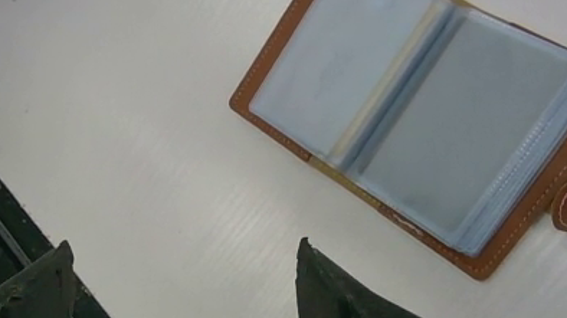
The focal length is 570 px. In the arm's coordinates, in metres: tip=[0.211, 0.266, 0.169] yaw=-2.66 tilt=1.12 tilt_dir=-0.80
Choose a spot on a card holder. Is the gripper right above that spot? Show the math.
Card holder: pixel (438, 108)
Spot straight below the gripper: (352, 269)
Error right in the picture ≈ 0.048 m
Error up in the picture ≈ 0.071 m
Picture right, in the arm's axes = (cos(yaw), sin(yaw)) = (cos(-2.66), sin(-2.66)) = (-0.886, -0.463)
Picture up, in the arm's axes = (-sin(yaw), cos(yaw)) = (0.463, -0.886)
Move = error right × picture right + error up × picture up = 0.048 × (-0.886, -0.463) + 0.071 × (0.463, -0.886) = (-0.010, -0.085) m
New position = tip + move = (0.211, 0.266) + (-0.010, -0.085) = (0.201, 0.181) m
Length of the move = √((-0.010)² + (-0.085)²) = 0.086 m
Lined up (within 0.02 m)? 0.086 ≥ 0.02, so no
